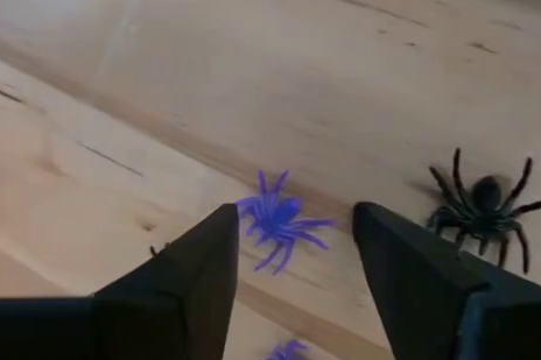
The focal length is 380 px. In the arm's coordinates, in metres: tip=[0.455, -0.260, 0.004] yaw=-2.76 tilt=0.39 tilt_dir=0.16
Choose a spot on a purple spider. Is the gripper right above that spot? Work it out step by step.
Purple spider: at (276, 218)
Going straight down, the gripper lands at: (308, 215)
Gap right in the image ~ -0.010 m
Gap up in the image ~ -0.003 m
Image right, in the arm's axes = (cos(yaw), sin(yaw)) = (cos(-2.76), sin(-2.76)) = (-0.928, -0.372)
Image up, in the arm's axes = (-sin(yaw), cos(yaw)) = (0.372, -0.928)
Move = gap right * image right + gap up * image up = -0.010 * (-0.928, -0.372) + (-0.003) * (0.372, -0.928) = (0.008, 0.007) m
New position = tip + move = (0.455, -0.260) + (0.008, 0.007) = (0.463, -0.253) m
Distance to move = sqrt(0.008**2 + 0.007**2) = 0.011 m
Lined up (within 0.02 m)? 0.011 < 0.02, so yes
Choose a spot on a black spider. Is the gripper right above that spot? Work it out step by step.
Black spider: at (486, 206)
Going straight down, the gripper lands at: (308, 215)
Gap right in the image ~ 0.046 m
Gap up in the image ~ 0.010 m
Image right, in the arm's axes = (cos(yaw), sin(yaw)) = (cos(-2.76), sin(-2.76)) = (-0.928, -0.372)
Image up, in the arm's axes = (-sin(yaw), cos(yaw)) = (0.372, -0.928)
Move = gap right * image right + gap up * image up = 0.046 * (-0.928, -0.372) + 0.010 * (0.372, -0.928) = (-0.039, -0.026) m
New position = tip + move = (0.455, -0.260) + (-0.039, -0.026) = (0.416, -0.286) m
Distance to move = sqrt((-0.039)**2 + (-0.026)**2) = 0.047 m
Lined up (within 0.02 m)? 0.047 >= 0.02, so no
